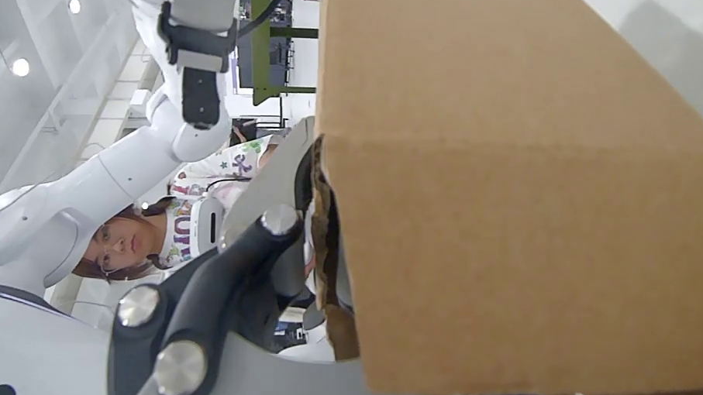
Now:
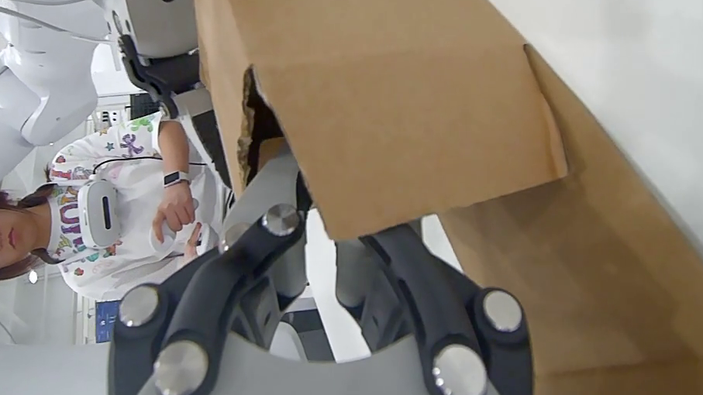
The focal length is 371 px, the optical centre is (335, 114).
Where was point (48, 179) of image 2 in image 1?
[169, 192]
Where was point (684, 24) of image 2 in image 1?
out of view
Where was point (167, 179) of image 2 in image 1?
hidden
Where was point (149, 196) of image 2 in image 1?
hidden
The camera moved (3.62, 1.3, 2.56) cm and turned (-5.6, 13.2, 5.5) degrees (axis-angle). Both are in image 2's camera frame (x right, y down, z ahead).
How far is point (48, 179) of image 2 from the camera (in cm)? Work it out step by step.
Same point in image 1: (169, 192)
Lens distortion: too large to triangulate
Estimated depth ≈ 88.6 cm
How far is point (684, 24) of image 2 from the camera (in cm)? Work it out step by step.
Same point in image 1: out of view, so can't triangulate
Estimated depth ≈ 6.9 cm
